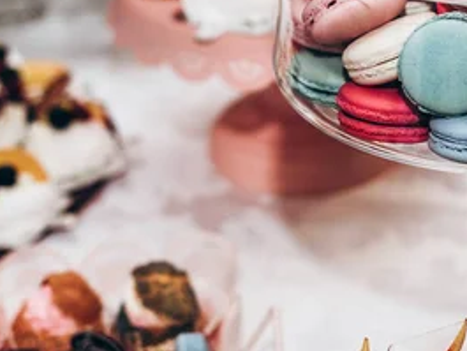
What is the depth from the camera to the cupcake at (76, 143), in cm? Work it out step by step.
Edge pixels: (57, 98), (107, 180)
Physical size across the view ≈ 9.1 cm
Apparent size = √((107 - 57)² + (180 - 98)²) = 96 px
Focal length ≈ 1320 px
Depth = focal length × physical size / apparent size = 1320 × 9.1 / 96 = 125.1 cm
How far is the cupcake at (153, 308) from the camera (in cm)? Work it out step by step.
Edge pixels: (117, 313), (201, 313)
Physical size across the view ≈ 6.5 cm
Apparent size = 201 - 117 = 84 px
Depth = focal length × physical size / apparent size = 1320 × 6.5 / 84 = 102.1 cm
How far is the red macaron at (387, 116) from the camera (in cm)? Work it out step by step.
Edge pixels: (337, 117), (427, 127)
Physical size across the view ≈ 5.7 cm
Apparent size = √((427 - 337)² + (127 - 117)²) = 91 px
Depth = focal length × physical size / apparent size = 1320 × 5.7 / 91 = 82.7 cm
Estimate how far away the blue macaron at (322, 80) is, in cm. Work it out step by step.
Edge pixels: (289, 78), (348, 79)
Physical size across the view ≈ 3.9 cm
Apparent size = √((348 - 289)² + (79 - 78)²) = 59 px
Depth = focal length × physical size / apparent size = 1320 × 3.9 / 59 = 87.3 cm
